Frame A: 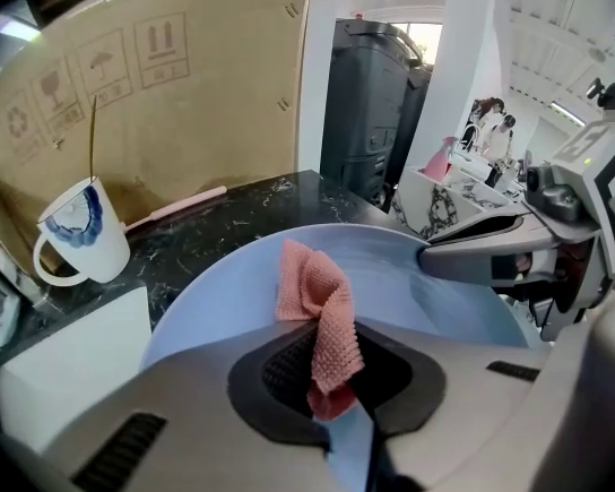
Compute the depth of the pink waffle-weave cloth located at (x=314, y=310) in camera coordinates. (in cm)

10.6 cm

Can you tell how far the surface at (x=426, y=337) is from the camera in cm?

6.5 cm

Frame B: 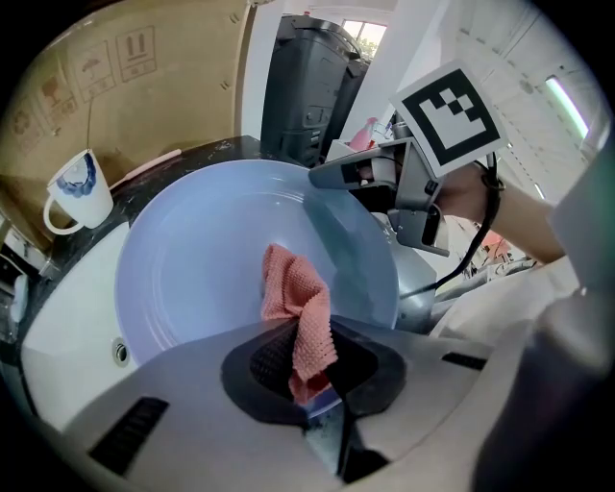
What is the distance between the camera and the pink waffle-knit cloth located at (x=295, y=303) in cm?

11.0 cm

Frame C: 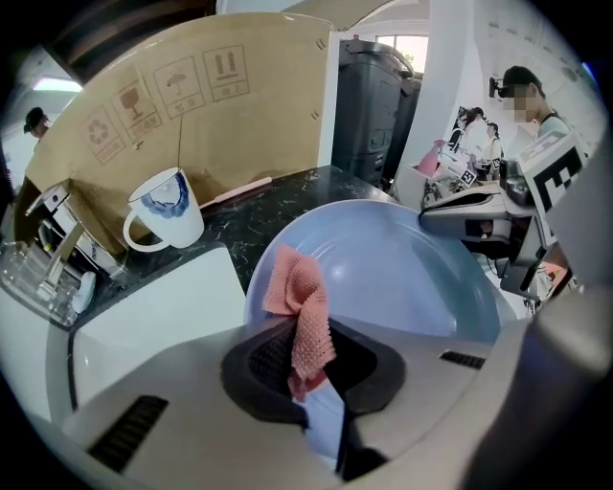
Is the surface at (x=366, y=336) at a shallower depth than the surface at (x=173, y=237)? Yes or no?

yes

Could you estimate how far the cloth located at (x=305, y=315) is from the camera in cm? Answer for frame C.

9.4 cm

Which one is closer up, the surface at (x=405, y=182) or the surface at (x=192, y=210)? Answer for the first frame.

the surface at (x=192, y=210)

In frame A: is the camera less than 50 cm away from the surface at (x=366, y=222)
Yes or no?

yes

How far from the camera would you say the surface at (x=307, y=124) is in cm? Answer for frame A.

44.6 cm

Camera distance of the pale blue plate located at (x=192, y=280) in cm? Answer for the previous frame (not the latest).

11.5 cm

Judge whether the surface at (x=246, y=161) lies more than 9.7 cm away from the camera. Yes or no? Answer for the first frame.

yes

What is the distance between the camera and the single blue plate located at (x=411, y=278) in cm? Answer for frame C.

14.8 cm

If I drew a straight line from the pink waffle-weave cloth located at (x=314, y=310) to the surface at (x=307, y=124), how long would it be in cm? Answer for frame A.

53.2 cm

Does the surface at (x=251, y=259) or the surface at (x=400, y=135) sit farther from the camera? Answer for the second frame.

the surface at (x=251, y=259)

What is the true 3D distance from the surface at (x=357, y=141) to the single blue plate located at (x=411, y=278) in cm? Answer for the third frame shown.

75.5 cm

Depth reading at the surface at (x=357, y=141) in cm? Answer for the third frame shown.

62.2 cm

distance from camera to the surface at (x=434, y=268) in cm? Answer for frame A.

11.4 cm

